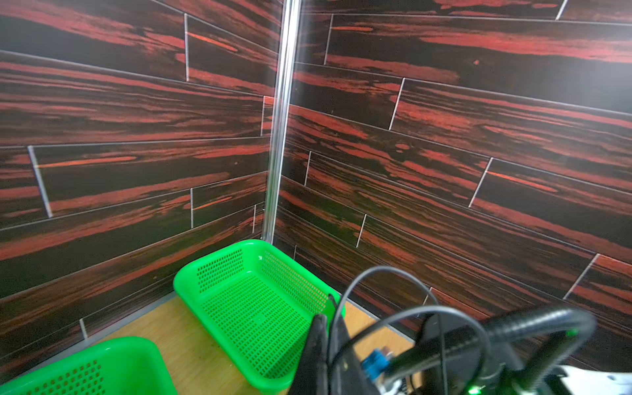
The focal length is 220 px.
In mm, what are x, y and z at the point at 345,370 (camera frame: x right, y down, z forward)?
(6, 47, 66)

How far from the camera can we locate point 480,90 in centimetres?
44.0

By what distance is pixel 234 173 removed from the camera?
2.084 ft

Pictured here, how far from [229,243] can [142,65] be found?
487mm

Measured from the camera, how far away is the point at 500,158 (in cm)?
44.9

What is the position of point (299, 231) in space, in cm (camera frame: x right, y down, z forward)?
(-8.5, 10.3, 77.4)

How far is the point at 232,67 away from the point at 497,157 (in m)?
0.611

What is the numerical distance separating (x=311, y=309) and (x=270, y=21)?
70.8cm

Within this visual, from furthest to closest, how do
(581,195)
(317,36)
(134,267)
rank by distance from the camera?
(317,36), (134,267), (581,195)

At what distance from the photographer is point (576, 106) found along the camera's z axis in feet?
1.245

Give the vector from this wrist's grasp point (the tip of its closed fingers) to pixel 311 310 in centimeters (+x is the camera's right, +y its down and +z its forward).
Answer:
(-3.2, 22.6, 49.8)

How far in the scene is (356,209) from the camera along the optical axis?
642mm

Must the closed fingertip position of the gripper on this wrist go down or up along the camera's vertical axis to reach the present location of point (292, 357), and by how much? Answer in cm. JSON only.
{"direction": "down", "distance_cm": 28.1}

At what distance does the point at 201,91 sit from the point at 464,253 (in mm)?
691

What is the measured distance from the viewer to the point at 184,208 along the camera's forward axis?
54.4 cm

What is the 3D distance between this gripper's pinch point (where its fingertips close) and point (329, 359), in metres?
0.024

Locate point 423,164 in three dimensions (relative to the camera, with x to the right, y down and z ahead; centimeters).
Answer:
(23.6, -7.9, 52.5)

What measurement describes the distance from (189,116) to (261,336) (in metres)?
0.495

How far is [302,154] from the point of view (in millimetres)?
691

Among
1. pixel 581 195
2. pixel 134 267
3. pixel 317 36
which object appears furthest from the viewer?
pixel 317 36

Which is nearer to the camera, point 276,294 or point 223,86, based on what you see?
point 223,86

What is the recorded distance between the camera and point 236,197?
676mm

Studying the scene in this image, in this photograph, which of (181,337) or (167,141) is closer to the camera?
(167,141)

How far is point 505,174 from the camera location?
452 mm

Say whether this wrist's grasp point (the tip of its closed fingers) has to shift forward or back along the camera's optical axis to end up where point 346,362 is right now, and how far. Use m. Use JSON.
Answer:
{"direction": "back", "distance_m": 0.027}

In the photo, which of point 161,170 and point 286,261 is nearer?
point 161,170

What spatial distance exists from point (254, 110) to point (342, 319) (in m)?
0.630
